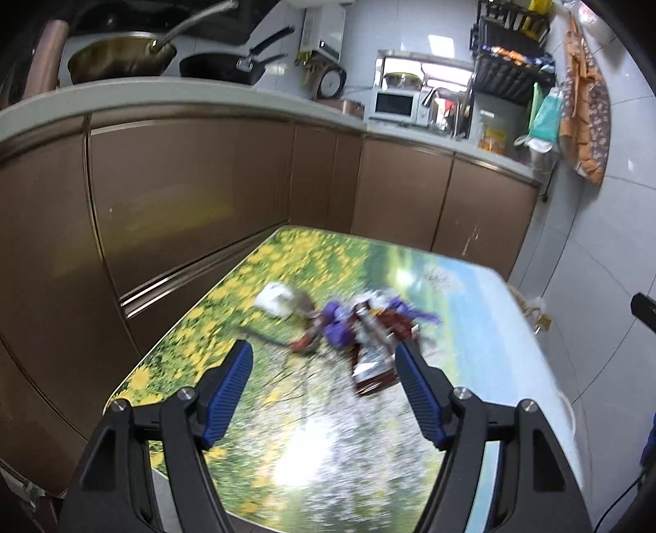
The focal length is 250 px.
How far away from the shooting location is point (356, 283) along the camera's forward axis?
17.63 inches

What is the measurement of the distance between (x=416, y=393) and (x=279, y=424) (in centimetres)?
17.9

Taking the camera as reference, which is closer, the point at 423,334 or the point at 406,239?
the point at 423,334

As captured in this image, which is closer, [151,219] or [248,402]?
[248,402]

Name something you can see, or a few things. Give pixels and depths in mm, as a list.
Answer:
- landscape-printed table [312,443]: 197 mm
- red foil wrapper [375,365]: 265 mm
- crumpled white paper [275,301]: 357 mm

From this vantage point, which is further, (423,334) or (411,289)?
(411,289)

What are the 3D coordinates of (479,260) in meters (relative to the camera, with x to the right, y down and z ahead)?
(0.778, -0.078, 1.096)

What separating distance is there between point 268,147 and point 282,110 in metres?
0.112

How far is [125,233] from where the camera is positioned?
13.05 inches

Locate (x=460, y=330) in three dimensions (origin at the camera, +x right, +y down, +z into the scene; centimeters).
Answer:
(21.8, 8.7, 35.6)

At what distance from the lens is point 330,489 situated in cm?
15.6

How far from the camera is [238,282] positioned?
412 mm

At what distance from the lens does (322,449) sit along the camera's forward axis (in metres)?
0.192

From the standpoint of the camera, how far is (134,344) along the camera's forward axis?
1.313 ft

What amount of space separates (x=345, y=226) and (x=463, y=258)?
63.5 centimetres

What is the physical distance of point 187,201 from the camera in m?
0.434

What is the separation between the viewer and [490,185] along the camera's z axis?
0.921 m

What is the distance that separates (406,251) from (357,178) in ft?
2.527
